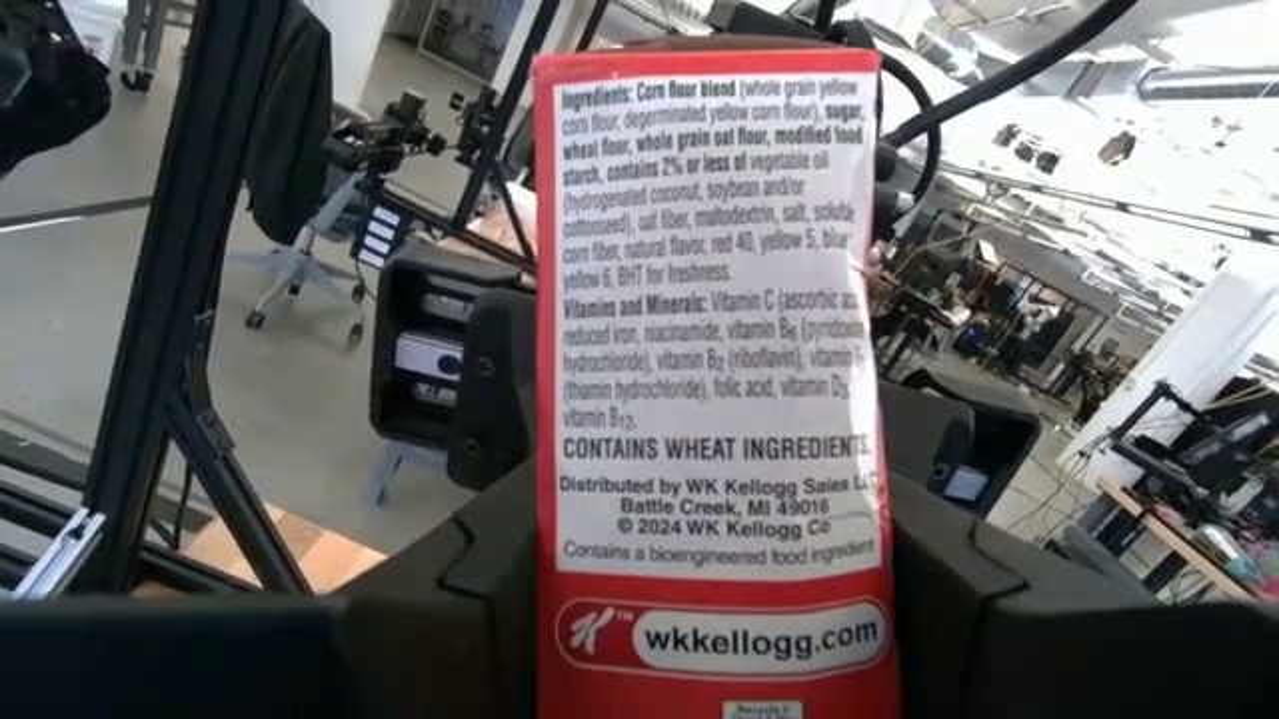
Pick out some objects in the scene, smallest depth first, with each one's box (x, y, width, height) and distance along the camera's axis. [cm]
1. black metal frame: [74, 0, 232, 591], 45.1 cm
2. black metal frame: [0, 483, 258, 110], 55.9 cm
3. wooden desk: [184, 505, 202, 88], 67.6 cm
4. black jacket: [244, 2, 88, 244], 220.5 cm
5. gray office chair: [228, 104, 140, 246], 271.0 cm
6. wooden desk: [1097, 477, 166, 124], 295.0 cm

